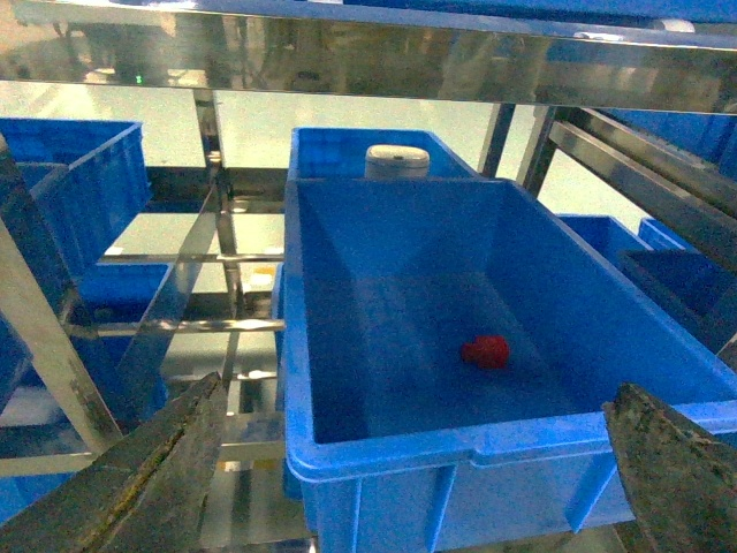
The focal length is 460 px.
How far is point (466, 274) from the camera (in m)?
0.799
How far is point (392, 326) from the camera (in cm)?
67.1
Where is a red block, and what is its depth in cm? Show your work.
Pixel: (485, 351)
Opposite edges: (461, 352), (509, 352)
Size in pixels = 509 - 461 = 48 px
Real size ≈ 6.2 cm
Distance from the camera = focal length · real size / size in pixels = 460 · 6.2 / 48 = 59.4 cm
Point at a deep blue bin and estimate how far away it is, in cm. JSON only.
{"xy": [392, 455], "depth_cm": 28.1}
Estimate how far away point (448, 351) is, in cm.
63.3
